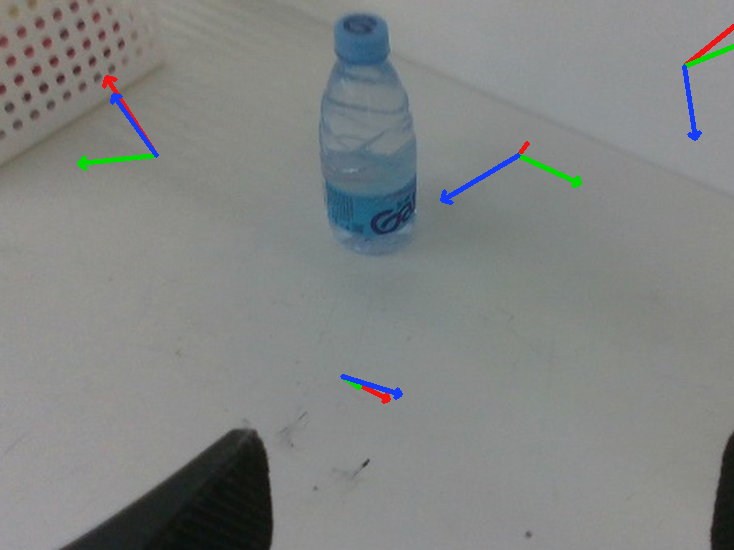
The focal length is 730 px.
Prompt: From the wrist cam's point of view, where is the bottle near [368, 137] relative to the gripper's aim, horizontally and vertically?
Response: 60mm to the left, 6mm up

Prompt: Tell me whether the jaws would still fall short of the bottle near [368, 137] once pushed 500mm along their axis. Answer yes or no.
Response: no

